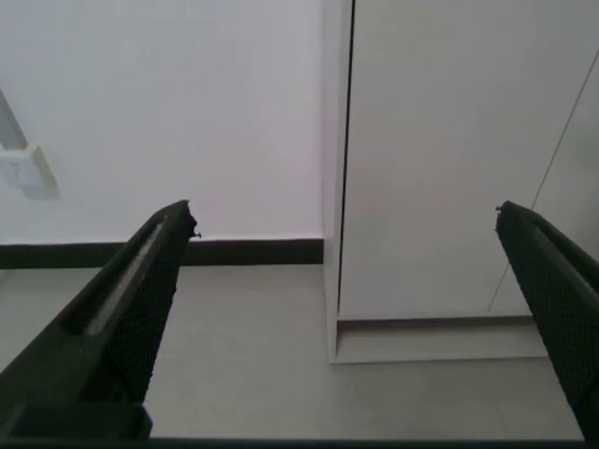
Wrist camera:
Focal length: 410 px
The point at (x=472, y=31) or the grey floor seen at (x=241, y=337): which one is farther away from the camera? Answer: grey floor seen at (x=241, y=337)
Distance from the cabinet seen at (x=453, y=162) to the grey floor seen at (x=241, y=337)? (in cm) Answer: 46
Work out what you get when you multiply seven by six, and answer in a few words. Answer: It makes forty-two.
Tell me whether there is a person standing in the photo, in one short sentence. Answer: No, there is no person in the photo.
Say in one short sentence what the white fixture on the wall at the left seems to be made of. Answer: It seems to be made of plastic.
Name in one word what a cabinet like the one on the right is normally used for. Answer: Storage
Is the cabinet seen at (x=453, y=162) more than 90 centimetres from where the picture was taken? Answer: No
